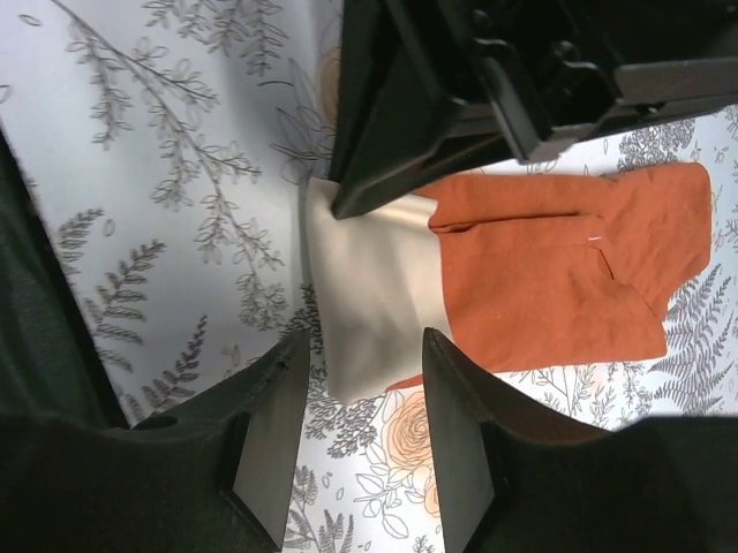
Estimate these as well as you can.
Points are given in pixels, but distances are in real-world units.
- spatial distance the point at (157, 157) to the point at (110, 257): 0.035 m
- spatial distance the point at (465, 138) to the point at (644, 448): 0.097 m
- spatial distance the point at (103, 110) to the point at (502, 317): 0.169 m
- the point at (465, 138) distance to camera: 0.118 m
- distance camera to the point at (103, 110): 0.133 m
